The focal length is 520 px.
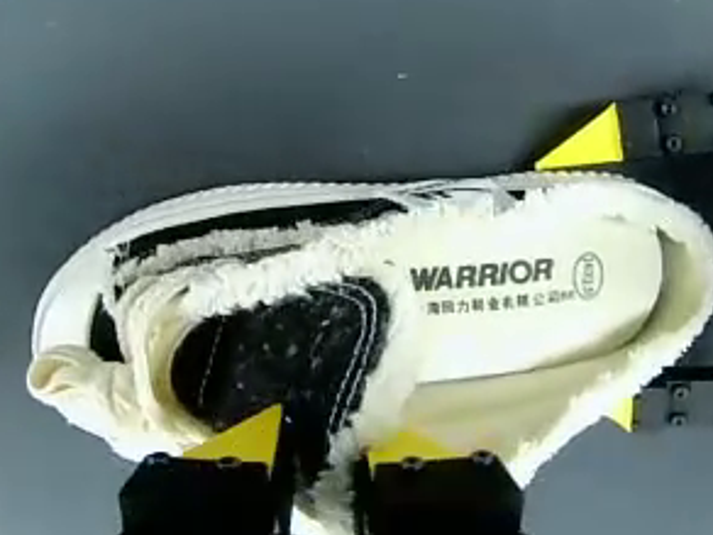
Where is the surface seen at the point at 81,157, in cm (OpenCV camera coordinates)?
(-12.7, -4.9, 21.1)

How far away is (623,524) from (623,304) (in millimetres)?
141

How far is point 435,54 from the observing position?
187 millimetres

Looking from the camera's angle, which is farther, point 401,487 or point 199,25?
point 199,25

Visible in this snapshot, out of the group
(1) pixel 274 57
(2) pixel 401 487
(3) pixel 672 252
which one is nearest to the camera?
(2) pixel 401 487

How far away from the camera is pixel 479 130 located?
0.626 ft

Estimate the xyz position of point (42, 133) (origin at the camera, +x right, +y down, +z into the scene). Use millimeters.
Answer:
(-152, -63, 212)

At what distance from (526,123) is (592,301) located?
74mm

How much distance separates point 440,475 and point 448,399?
7.7 centimetres

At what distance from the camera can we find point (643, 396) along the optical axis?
170mm

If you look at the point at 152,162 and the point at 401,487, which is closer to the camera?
the point at 401,487

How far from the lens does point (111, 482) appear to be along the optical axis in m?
0.245

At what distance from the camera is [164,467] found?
0.087 meters

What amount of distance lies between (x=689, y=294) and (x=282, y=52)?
17.7cm

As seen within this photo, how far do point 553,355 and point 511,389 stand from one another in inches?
0.76

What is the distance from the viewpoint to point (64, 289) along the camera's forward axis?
0.170 m

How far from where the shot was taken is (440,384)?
16.9 cm

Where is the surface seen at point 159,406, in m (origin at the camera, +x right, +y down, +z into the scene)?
(-0.050, 0.037, 0.124)

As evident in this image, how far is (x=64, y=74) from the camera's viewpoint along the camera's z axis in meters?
0.205

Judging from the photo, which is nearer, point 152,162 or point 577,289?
point 577,289

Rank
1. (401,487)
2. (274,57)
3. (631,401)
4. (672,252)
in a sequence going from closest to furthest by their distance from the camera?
(401,487)
(672,252)
(631,401)
(274,57)

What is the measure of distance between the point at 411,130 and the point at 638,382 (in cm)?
12.4

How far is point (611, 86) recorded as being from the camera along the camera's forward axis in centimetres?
18.0
